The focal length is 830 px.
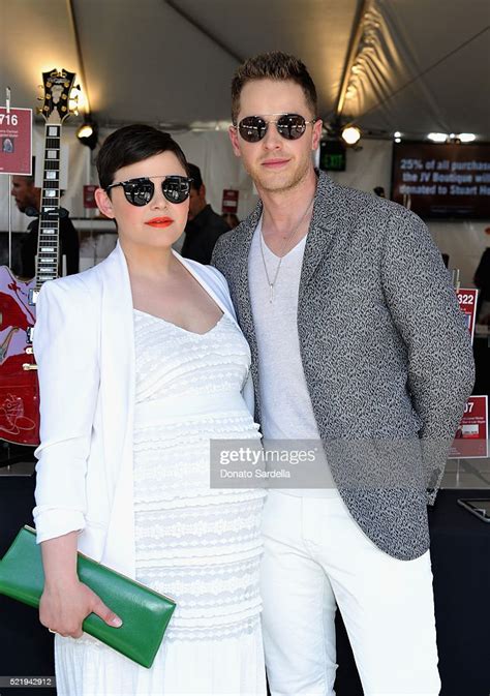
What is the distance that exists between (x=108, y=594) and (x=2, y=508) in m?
0.88

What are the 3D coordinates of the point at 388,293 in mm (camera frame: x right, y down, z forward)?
(292, -112, 1689)

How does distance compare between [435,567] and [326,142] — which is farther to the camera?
[326,142]

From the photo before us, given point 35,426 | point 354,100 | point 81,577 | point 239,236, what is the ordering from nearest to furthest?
point 81,577, point 239,236, point 35,426, point 354,100

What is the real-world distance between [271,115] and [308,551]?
95cm

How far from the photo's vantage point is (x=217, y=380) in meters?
1.66

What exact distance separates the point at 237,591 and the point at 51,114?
187cm

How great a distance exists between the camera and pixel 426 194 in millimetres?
8812

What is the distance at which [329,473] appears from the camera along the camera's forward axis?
1.78 meters

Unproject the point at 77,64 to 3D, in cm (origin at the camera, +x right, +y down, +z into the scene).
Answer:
(-146, -246, 720)

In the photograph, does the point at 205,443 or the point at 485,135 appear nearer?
the point at 205,443

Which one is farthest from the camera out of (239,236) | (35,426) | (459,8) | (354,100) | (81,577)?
(354,100)

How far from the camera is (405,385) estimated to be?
5.84ft

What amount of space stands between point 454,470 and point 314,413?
1322 mm

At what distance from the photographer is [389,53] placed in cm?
680

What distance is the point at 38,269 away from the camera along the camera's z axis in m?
2.81

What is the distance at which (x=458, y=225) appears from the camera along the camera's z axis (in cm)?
881

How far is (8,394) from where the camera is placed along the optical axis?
2.75 meters

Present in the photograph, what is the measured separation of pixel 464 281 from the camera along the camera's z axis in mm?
8602

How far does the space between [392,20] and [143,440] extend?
547cm

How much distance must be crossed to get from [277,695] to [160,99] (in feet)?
21.7

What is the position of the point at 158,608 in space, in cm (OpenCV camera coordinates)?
(-16, 49, 156)

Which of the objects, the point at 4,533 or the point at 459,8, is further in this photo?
the point at 459,8
